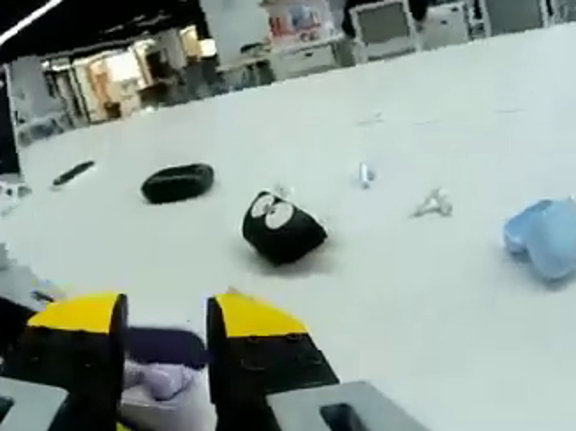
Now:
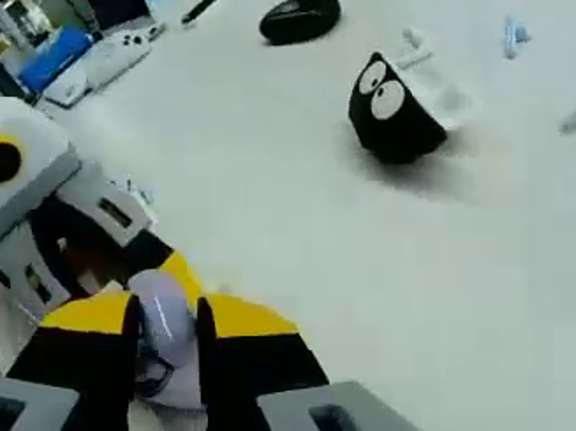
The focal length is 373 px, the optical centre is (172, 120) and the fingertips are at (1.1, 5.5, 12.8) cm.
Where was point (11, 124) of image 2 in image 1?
out of view
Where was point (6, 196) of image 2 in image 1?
out of view
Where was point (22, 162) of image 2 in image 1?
out of view
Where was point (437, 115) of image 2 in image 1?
[318, 220]
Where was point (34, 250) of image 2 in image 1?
out of view
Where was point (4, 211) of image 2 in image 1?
out of view
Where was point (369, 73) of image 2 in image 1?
[258, 203]
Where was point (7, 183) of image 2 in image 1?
out of view
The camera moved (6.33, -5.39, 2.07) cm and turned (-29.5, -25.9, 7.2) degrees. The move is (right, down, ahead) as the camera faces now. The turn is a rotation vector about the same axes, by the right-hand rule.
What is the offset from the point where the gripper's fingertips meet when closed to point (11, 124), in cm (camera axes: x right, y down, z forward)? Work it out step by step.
In image 1: out of view, so can't triangulate
Estimated depth ≈ 17.2 cm
Right of the camera ≈ -7.9 cm
Down from the camera ≈ 0.2 cm
Offset = (right, down, depth) - fingertips = (-7.9, 0.2, 17.2) - (1.1, 5.5, 12.8) = (-9.0, -5.3, 4.4) cm
Is that point where the fingertips would close? no
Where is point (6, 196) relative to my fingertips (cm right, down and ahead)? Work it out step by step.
In image 1: out of view, so can't triangulate
Estimated depth ≈ 17.6 cm
Right of the camera ≈ -8.6 cm
Down from the camera ≈ 3.9 cm
Offset = (right, down, depth) - fingertips = (-8.6, 3.9, 17.6) - (1.1, 5.5, 12.8) = (-9.7, -1.6, 4.8) cm
Is that point where the fingertips would close? no
